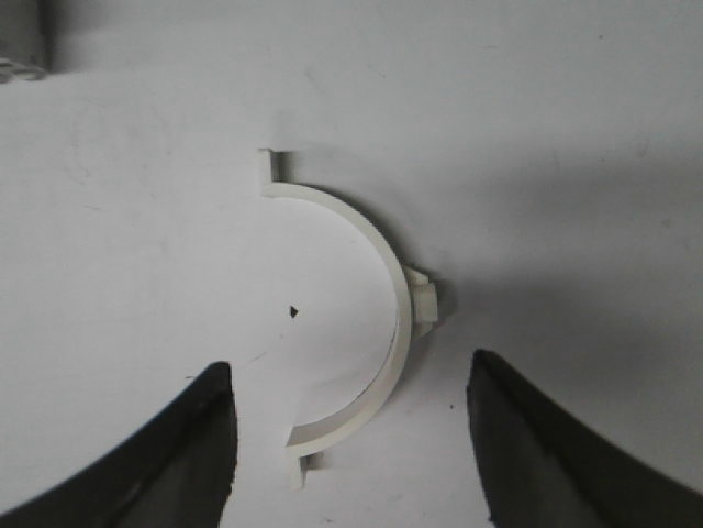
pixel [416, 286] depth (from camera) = 24.3 centimeters.
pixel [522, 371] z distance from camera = 25.8 centimeters.
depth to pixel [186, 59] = 25.7 centimeters.
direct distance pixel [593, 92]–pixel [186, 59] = 19.1 centimeters.
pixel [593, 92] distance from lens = 25.2 centimeters.
